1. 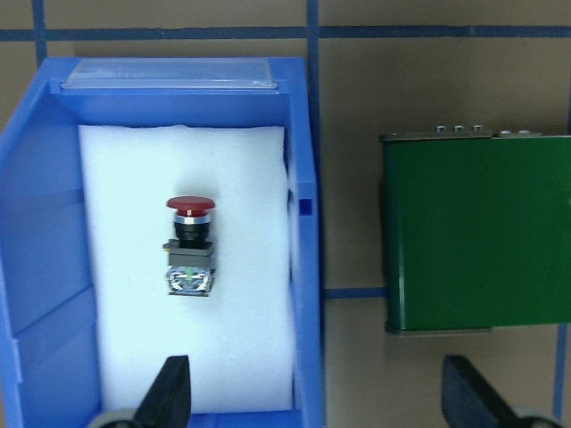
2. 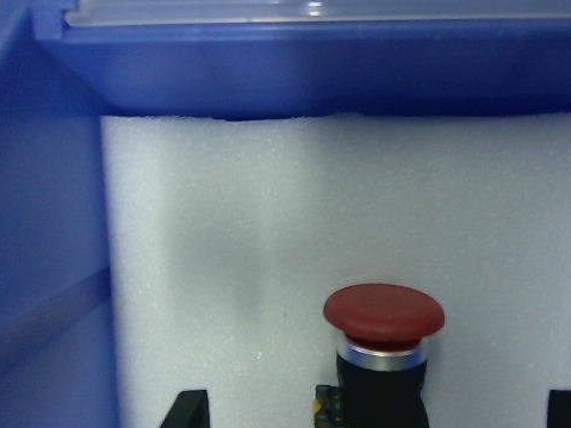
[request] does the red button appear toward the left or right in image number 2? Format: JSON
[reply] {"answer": "right"}
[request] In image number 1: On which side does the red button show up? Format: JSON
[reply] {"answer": "left"}
